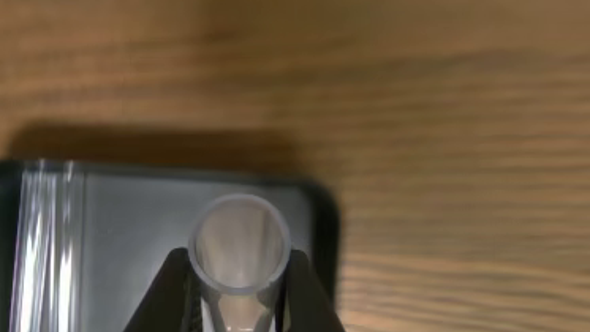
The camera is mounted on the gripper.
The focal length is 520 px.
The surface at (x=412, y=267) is 0.0 centimetres above the table.
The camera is 28.8 centimetres above the table.
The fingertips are 18.9 centimetres off the table.
